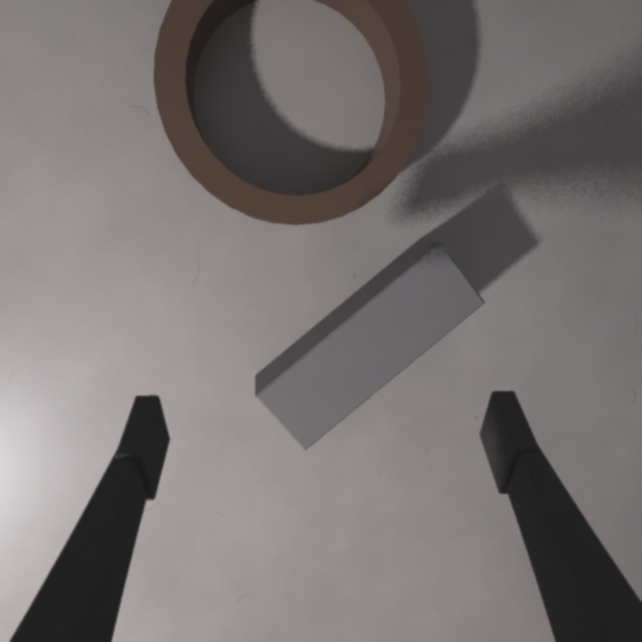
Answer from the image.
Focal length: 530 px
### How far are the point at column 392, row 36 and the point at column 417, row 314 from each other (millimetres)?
approx. 100 mm

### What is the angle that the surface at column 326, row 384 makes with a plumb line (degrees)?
approx. 90 degrees

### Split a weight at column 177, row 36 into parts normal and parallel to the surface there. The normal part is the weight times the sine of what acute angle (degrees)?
approx. 90 degrees

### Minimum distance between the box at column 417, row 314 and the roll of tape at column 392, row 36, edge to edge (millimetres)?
approx. 28 mm

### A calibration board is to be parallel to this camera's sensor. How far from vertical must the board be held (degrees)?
approx. 78 degrees

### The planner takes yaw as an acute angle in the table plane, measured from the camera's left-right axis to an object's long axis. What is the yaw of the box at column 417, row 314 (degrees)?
approx. 39 degrees

